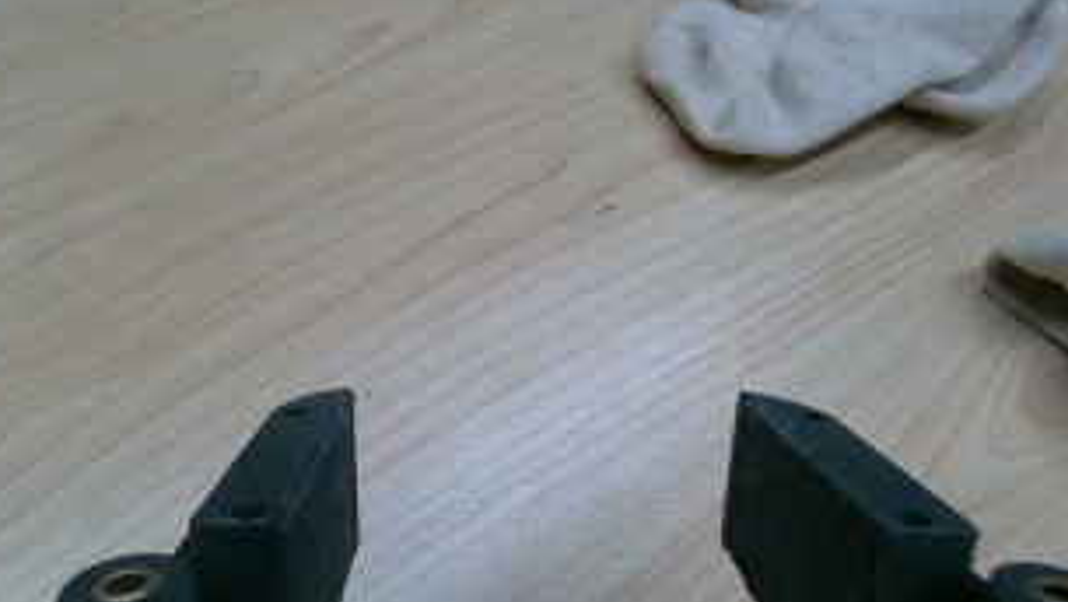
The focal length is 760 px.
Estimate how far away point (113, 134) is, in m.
0.224
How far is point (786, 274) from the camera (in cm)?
19.6
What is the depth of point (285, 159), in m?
0.219
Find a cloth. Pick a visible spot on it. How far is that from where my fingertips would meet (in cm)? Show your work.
Where the fingertips would meet: at (534, 457), depth: about 11.4 cm
Cloth: at (775, 64), depth: about 22.7 cm
Forward = object depth - fingertip depth = 22.7 - 11.4 = 11.3 cm
Right of the fingertips: about 8.2 cm
Down from the fingertips: about -11.1 cm
Distance = sqrt(forward^2 + right^2 + down^2) = sqrt(11.3^2 + 8.2^2 + (-11.1)^2) = 17.8 cm
